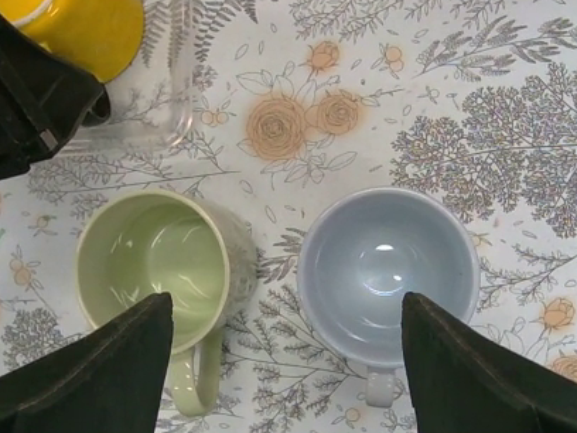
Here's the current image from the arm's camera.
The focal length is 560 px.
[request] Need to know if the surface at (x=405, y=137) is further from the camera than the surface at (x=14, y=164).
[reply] Yes
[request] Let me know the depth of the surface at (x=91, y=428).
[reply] 0.090 m
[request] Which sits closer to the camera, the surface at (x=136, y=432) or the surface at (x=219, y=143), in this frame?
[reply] The surface at (x=136, y=432)
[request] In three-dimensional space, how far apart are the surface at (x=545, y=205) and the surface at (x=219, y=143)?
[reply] 0.212 m
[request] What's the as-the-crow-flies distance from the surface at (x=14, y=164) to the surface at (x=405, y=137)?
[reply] 0.227 m
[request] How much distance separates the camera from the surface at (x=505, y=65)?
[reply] 0.350 m
